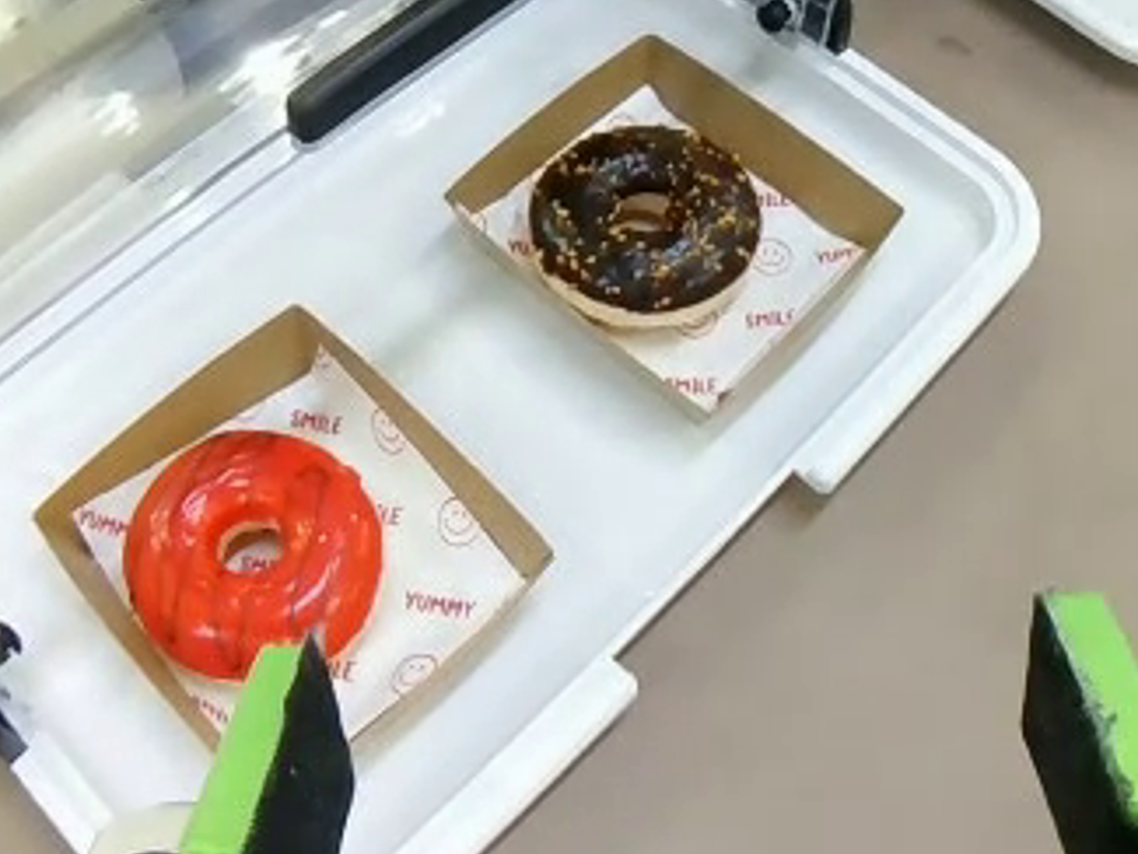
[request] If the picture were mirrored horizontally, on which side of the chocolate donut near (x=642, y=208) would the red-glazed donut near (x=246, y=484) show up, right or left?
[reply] right
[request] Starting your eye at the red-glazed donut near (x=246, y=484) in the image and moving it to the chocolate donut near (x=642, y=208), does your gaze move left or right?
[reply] right
